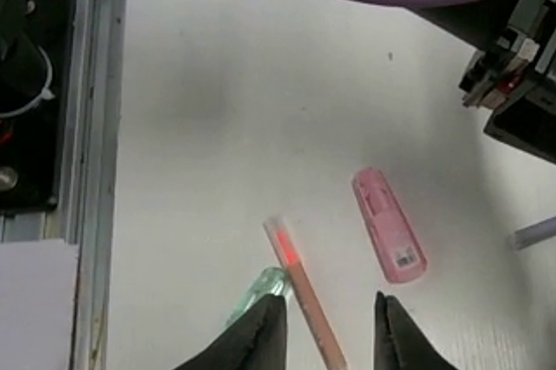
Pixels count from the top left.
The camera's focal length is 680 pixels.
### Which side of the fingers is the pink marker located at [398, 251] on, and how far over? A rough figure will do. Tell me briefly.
Just about 3 cm to the right.

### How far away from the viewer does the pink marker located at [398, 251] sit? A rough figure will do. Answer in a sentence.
The pink marker located at [398, 251] sits about 45 cm away.

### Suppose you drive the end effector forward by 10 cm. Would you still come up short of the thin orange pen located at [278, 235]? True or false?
True

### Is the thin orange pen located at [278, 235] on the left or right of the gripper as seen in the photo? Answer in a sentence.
Pretty sure it's left.

